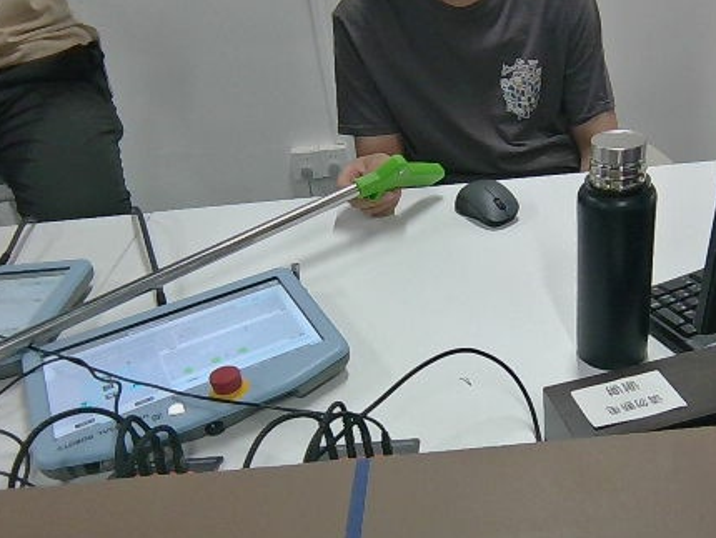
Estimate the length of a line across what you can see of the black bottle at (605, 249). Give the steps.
Real size ≈ 6.5 cm
Opposite edges: (577, 249), (651, 250)
Apparent size = √((651 - 577)² + (250 - 249)²) = 74 px
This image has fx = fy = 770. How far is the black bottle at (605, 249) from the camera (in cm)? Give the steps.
Depth = focal length · real size / apparent size = 770 · 6.5 / 74 = 67.6 cm
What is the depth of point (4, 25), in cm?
131.4
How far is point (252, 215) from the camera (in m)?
1.128
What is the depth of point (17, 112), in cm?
135.8
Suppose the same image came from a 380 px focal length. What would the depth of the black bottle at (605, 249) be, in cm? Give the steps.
Depth = focal length · real size / apparent size = 380 · 6.5 / 74 = 33.4 cm
